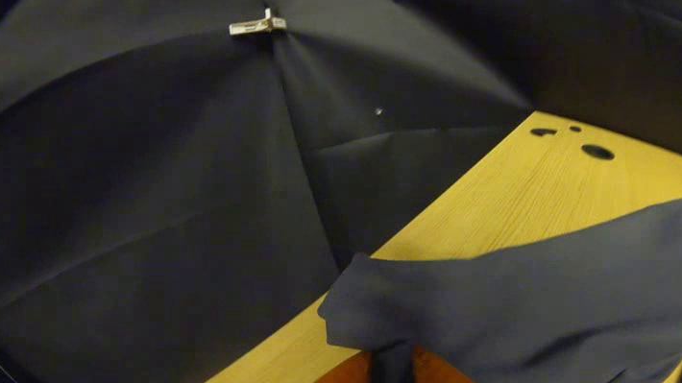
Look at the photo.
Q1. Give me the depth of the point at (223, 32).
A1. The point at (223, 32) lies at roughly 428 millimetres from the camera.

Q2. Say which is more distant from the camera: the point at (612, 20) or the point at (630, 90).
A2. Of the two, the point at (612, 20) and the point at (630, 90), the farther is the point at (630, 90).

Q3. Check if the point at (196, 81) is closer to camera than the point at (478, 294).
A3. No

Q4. please estimate depth for the point at (215, 94)
A4. From the lens, the point at (215, 94) is about 457 millimetres away.

Q5. What's the camera's distance to the point at (304, 362)?
A5. The camera sees the point at (304, 362) at a depth of 158 millimetres.

Q6. Straight-line distance, the point at (630, 90) to the point at (223, 32)?
A6. The distance from the point at (630, 90) to the point at (223, 32) is 674 millimetres.

